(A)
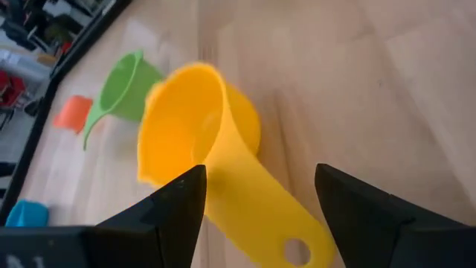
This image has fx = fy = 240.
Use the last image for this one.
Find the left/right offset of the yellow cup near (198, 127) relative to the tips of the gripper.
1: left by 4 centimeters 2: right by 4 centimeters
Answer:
1
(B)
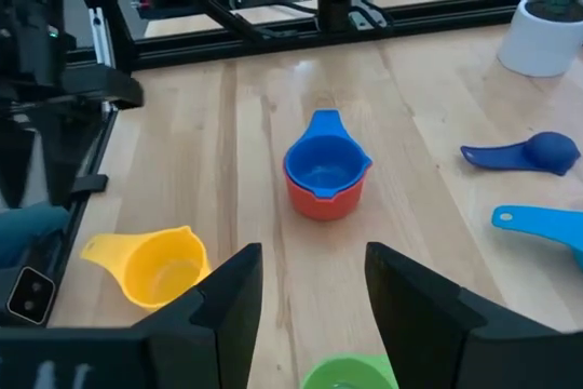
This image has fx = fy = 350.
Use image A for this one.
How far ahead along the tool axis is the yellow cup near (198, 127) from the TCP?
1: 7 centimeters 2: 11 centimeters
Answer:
1
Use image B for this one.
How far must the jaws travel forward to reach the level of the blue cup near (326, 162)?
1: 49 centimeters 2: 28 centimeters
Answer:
2
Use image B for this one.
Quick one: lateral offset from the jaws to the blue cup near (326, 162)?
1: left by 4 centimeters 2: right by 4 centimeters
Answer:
2
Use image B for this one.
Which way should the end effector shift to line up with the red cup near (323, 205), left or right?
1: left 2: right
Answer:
2
